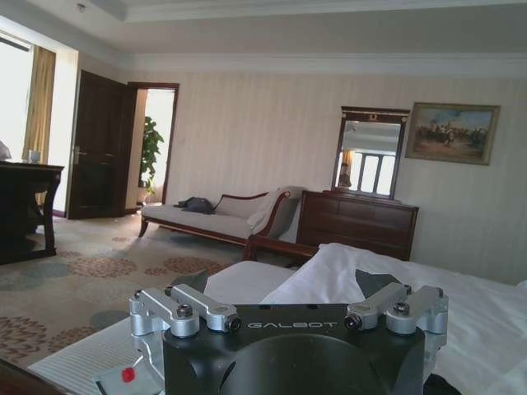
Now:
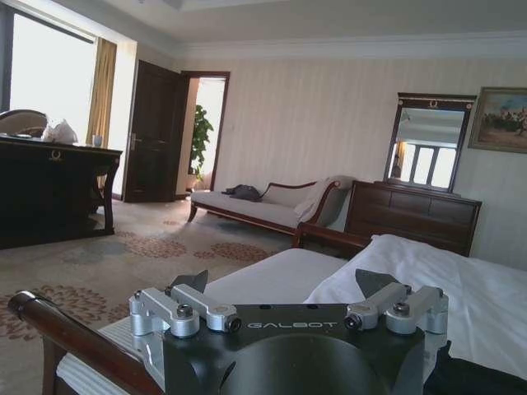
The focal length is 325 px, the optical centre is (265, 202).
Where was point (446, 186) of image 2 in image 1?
[388, 193]
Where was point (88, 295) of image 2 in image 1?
[25, 325]
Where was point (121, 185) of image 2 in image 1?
[64, 201]
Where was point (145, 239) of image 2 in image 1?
[91, 258]
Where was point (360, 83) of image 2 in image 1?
[306, 97]
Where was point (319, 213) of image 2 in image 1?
[272, 223]
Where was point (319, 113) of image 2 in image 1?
[269, 125]
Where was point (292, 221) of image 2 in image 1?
[245, 233]
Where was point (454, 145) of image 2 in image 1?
[395, 154]
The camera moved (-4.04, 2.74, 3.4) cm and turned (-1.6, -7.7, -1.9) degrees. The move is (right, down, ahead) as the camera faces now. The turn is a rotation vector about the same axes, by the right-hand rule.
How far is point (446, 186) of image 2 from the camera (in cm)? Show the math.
Same point in image 1: (388, 193)
Lens distortion: small
Corrected for the turn = (388, 193) rotated by (1.6, 7.7, 1.9) degrees = (442, 188)
Parallax in x = 442 - 446 = -4 px, too small to triangulate
Depth: about 328.7 cm
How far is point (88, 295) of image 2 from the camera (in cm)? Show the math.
Same point in image 1: (25, 325)
Lens distortion: small
Corrected for the turn = (25, 325) rotated by (1.6, 7.7, 1.9) degrees = (85, 298)
Parallax in x = 85 - 88 = -3 px, too small to triangulate
Depth: about 190.3 cm
